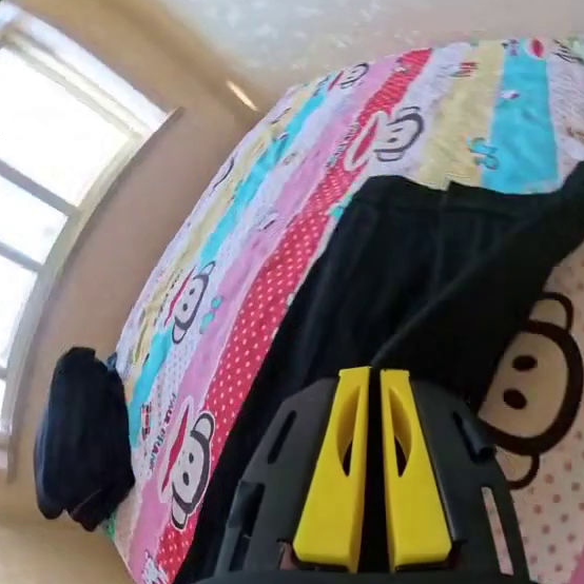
pixel column 225, row 320 distance from lens: 0.54 m
depth to pixel column 190, row 428: 0.48 m
pixel column 501, row 401 depth estimate: 0.21 m
pixel column 206, row 296 depth from viewpoint: 0.64 m
measured distance pixel column 206, row 296 to pixel column 191, row 514: 0.42 m
distance camera to pixel column 310, row 253: 0.48 m
pixel column 548, row 348 z distance from camera: 0.20 m
